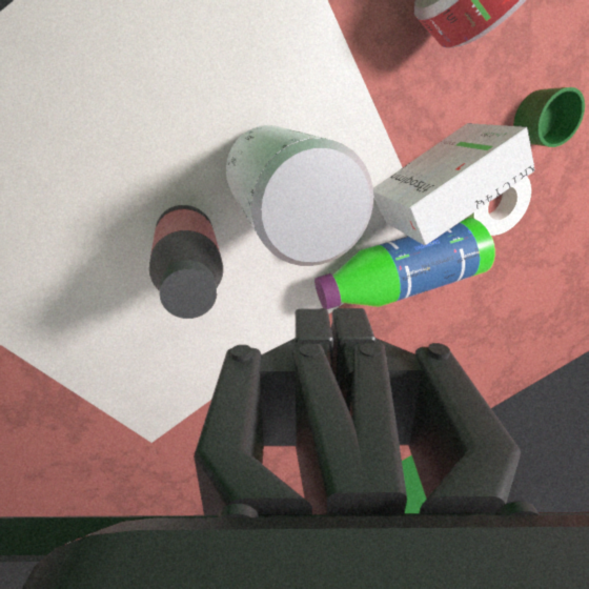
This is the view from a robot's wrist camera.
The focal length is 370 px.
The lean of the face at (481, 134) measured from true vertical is 0°.
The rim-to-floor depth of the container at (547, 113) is 2.3 centimeters.
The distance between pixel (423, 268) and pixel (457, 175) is 7.9 centimeters.
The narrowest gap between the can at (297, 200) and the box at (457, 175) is 5.9 centimeters.
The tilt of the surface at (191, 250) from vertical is 23°.
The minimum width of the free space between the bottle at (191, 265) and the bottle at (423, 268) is 9.0 centimeters.
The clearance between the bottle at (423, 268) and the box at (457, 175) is 0.9 centimeters.
